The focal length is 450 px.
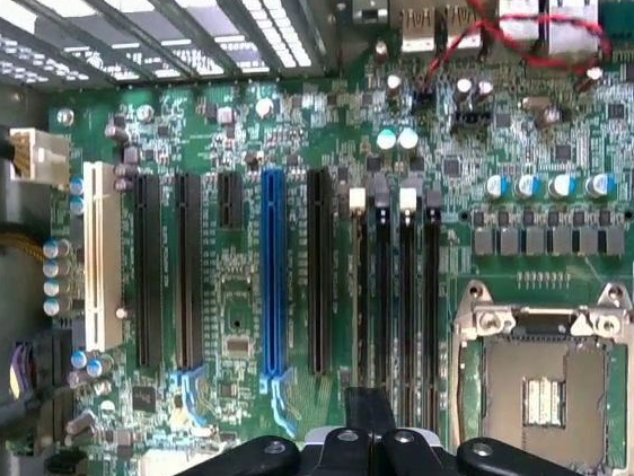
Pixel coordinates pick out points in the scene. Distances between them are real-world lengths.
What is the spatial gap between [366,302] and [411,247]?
0.103 ft

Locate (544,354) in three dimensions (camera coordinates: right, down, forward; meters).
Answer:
(0.097, 0.050, 0.185)

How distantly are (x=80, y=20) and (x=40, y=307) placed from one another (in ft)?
0.465

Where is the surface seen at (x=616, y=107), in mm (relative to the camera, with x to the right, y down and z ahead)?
(125, -54, 179)

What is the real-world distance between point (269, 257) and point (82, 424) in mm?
125

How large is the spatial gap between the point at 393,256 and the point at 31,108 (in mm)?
189

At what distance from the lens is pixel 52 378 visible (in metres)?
0.209

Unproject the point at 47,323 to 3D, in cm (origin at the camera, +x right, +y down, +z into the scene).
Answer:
(-13.5, 4.3, 22.6)

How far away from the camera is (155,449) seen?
0.216 metres

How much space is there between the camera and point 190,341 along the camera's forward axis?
204 mm

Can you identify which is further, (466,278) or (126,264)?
(126,264)

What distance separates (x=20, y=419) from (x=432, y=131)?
197mm

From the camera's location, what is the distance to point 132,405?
21.8 cm

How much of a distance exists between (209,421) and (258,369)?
0.117 ft

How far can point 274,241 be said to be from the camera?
0.643 ft

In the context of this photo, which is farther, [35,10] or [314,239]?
[314,239]

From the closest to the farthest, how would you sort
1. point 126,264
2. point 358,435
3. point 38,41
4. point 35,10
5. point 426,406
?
point 358,435 → point 35,10 → point 38,41 → point 426,406 → point 126,264

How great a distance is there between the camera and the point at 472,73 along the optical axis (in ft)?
0.618

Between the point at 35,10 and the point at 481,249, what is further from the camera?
the point at 481,249

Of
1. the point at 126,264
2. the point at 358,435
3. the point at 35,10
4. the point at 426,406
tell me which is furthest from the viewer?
the point at 126,264

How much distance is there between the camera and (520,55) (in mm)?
176

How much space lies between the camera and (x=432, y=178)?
19.3 cm

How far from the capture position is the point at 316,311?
0.636 ft
